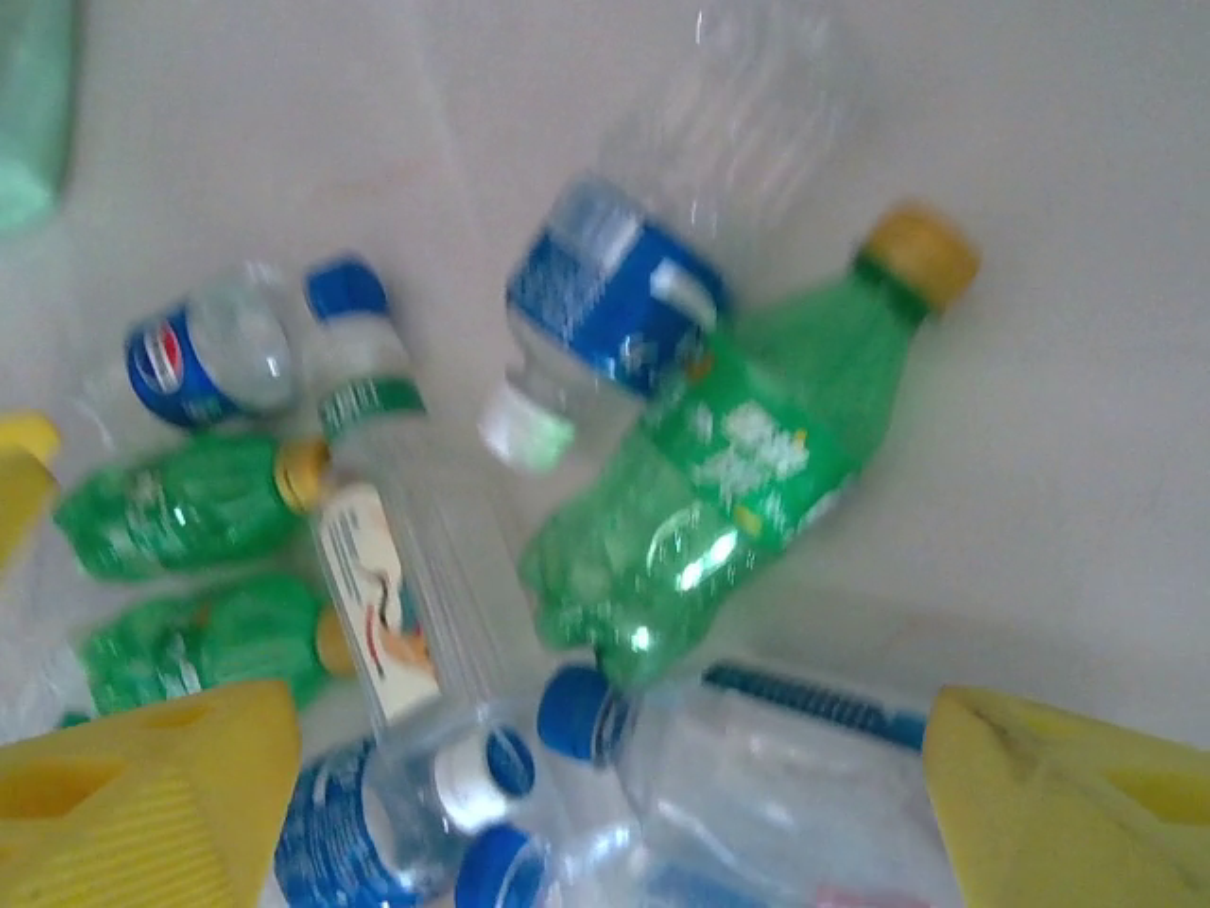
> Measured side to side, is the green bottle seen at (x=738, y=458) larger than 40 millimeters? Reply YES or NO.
YES
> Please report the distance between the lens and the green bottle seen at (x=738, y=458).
About 19.3 centimeters from the camera.
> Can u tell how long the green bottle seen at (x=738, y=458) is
Roughly 15.9 centimeters.
